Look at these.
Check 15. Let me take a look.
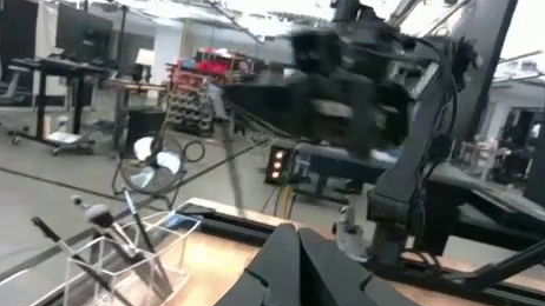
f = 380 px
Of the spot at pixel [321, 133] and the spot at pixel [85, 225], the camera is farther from the spot at pixel [85, 225].
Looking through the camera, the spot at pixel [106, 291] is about 15 in away.
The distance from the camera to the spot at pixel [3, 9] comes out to 157 in.
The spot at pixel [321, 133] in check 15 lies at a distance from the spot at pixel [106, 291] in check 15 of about 11 in.
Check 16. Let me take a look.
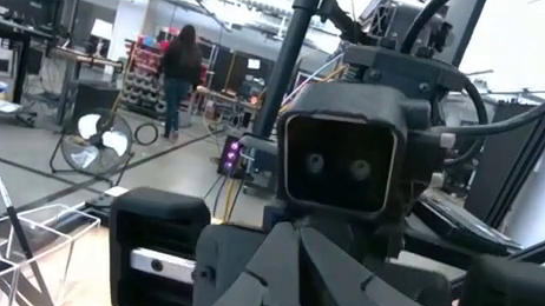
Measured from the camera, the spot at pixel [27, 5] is 136 in away.
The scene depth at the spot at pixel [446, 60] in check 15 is 23 in.
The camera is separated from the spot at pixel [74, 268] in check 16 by 17 in.
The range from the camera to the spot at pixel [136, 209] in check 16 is 6 in.
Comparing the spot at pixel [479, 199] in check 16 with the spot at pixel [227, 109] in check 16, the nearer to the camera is the spot at pixel [479, 199] in check 16.
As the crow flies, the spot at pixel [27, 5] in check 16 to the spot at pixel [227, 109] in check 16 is 96 in.
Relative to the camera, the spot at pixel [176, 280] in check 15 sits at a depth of 19 in.
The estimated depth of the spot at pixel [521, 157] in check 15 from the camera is 165 in.
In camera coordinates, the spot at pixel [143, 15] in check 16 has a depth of 187 in.
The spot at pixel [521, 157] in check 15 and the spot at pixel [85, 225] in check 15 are 170 in apart.
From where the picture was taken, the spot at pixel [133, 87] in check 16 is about 189 in away.
